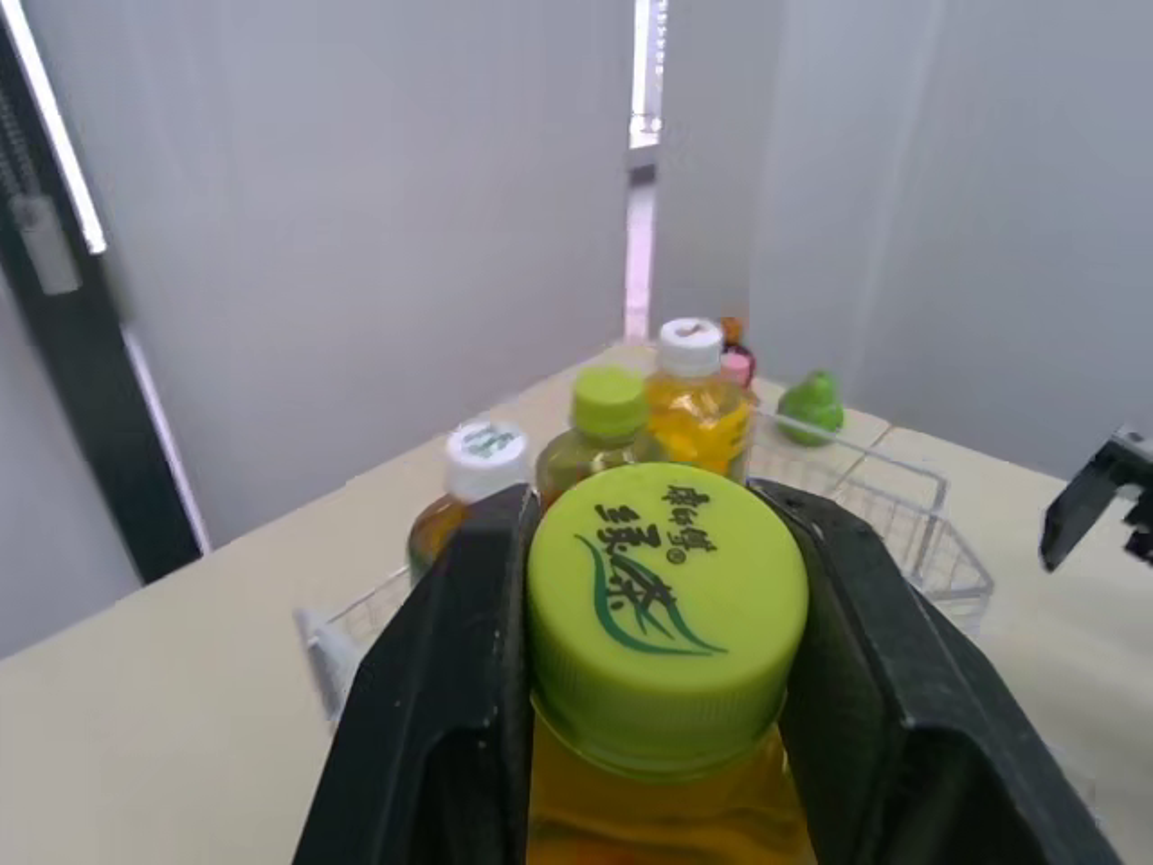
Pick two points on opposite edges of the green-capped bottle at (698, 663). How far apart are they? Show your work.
True size ≈ 2.6 cm
Edge pixels: (533, 665), (791, 662)
Size in the image = √((791 - 533)² + (665 - 662)²) = 258 px
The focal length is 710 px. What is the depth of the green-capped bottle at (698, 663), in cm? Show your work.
Distance = focal length · true size / size in the image = 710 · 2.6 / 258 = 7.2 cm
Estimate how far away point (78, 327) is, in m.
0.597
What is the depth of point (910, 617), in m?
0.065
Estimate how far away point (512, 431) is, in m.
0.255
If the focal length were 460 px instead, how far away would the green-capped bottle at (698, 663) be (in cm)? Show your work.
Distance = focal length · true size / size in the image = 460 · 2.6 / 258 = 4.6 cm
